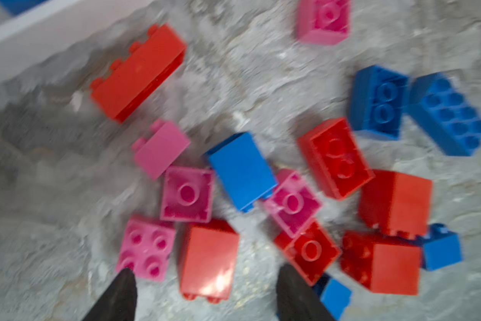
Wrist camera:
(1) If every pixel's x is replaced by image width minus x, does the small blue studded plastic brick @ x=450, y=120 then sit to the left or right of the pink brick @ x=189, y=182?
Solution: left
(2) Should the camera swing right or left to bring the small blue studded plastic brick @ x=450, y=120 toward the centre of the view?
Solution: right
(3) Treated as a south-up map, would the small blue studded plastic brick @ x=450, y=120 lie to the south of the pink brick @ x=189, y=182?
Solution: yes
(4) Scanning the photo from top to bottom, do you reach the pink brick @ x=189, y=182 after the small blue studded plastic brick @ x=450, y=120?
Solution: yes
